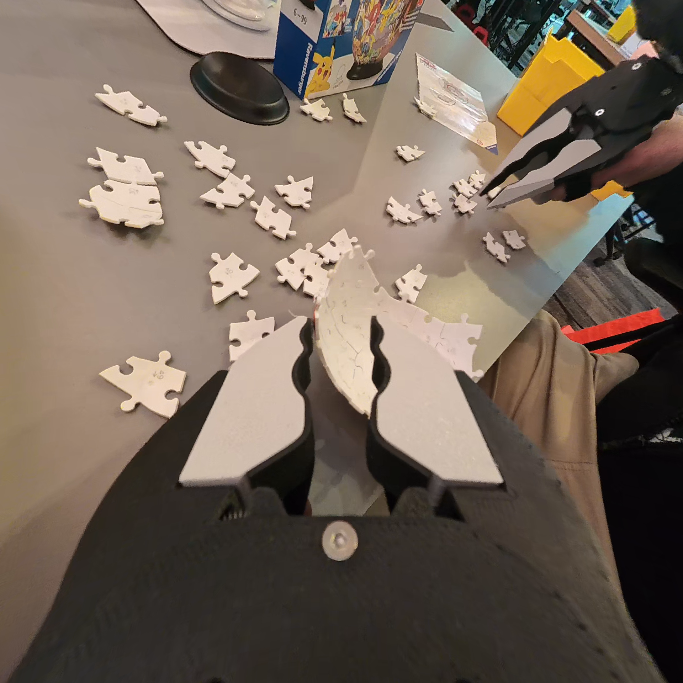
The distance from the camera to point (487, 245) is 33.0 cm.
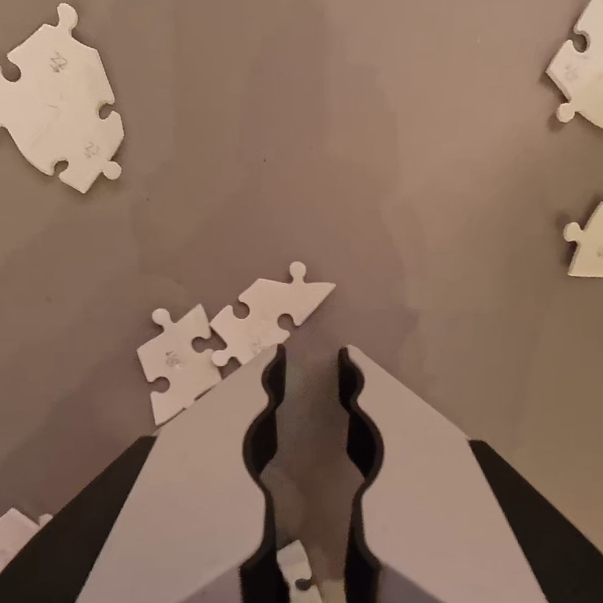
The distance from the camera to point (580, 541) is 6.6 cm.
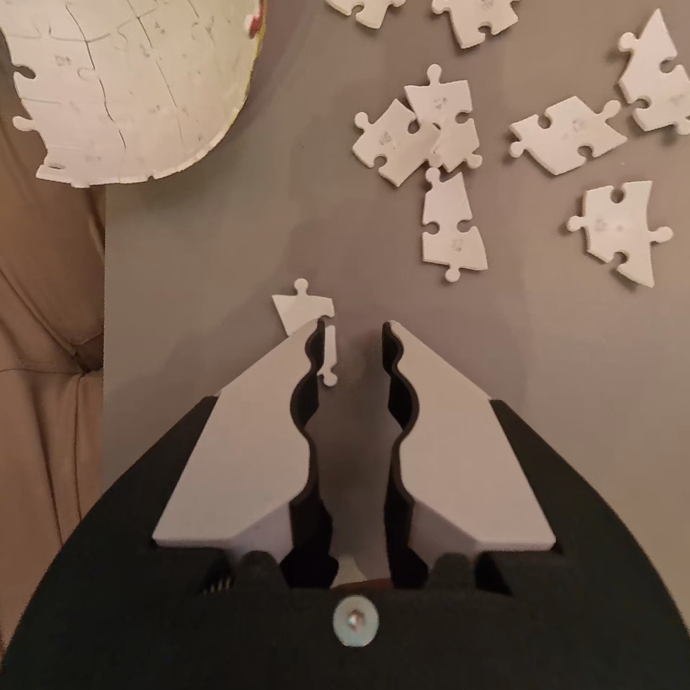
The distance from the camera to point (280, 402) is 9.2 cm.
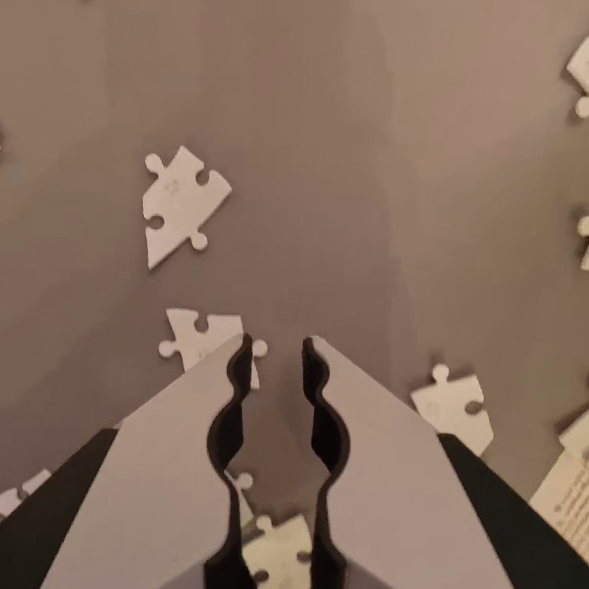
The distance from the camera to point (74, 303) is 17.9 cm.
